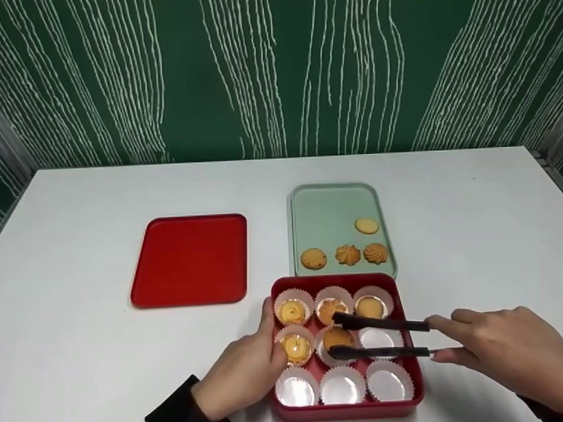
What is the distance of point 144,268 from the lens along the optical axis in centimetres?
60.9

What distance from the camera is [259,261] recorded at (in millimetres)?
625

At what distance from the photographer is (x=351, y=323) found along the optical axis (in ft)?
1.625

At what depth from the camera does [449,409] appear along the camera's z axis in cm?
45.7

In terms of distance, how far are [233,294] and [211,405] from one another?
22.2 centimetres

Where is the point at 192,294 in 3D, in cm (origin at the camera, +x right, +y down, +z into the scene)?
(-14.2, 13.3, 58.0)

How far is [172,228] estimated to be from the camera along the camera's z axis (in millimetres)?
667

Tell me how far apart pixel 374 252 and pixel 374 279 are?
3.47 inches

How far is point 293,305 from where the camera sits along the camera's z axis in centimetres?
55.2

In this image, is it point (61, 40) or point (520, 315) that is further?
point (61, 40)

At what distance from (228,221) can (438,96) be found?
49.4 centimetres

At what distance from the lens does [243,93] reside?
2.385ft

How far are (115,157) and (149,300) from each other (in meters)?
0.414

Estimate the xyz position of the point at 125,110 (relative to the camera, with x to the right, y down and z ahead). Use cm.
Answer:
(-31.6, -20.3, 74.9)

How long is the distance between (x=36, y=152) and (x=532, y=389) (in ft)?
3.171

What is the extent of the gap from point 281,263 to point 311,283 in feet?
0.298

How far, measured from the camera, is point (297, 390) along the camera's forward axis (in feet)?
1.539

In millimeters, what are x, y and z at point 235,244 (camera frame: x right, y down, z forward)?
(-82, 60, 647)

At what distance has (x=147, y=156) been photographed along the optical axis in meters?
0.839
